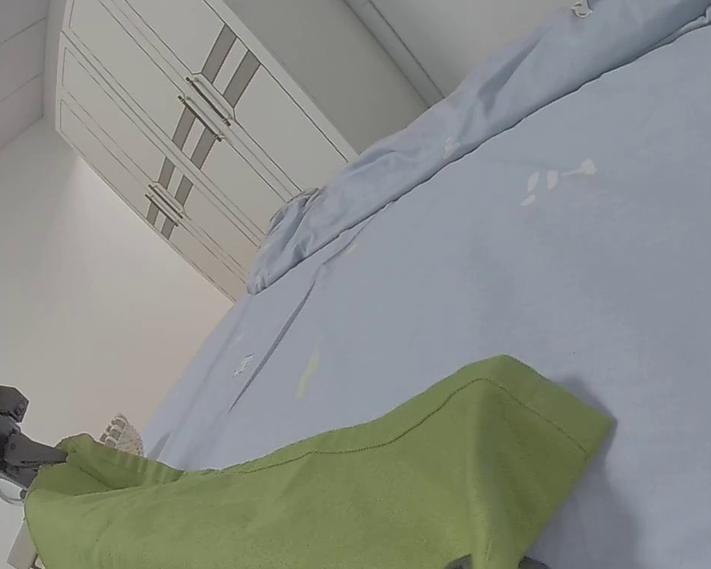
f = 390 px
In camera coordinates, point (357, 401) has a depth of 18 cm.
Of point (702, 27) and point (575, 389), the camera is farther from point (702, 27).
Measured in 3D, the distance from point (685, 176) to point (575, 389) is 11 cm.
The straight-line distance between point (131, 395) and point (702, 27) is 333 cm.
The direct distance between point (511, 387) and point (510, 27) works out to 151 cm.
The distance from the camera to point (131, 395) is 275 cm.
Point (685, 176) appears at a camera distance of 12 cm.
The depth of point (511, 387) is 9 cm.
